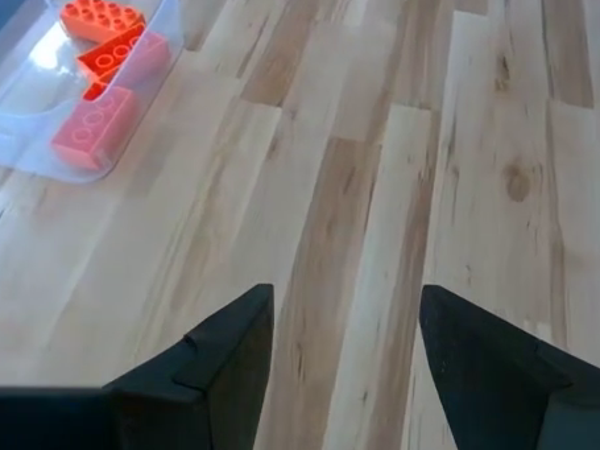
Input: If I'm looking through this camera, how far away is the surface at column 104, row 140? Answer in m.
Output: 0.306 metres
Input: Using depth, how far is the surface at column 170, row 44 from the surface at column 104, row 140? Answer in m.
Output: 0.110 metres
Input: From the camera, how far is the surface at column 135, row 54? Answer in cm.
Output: 30.8 centimetres
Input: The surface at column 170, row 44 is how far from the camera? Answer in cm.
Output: 36.0 centimetres
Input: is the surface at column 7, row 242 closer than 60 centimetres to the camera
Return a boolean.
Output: true
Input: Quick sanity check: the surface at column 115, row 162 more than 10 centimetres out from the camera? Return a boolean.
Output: true
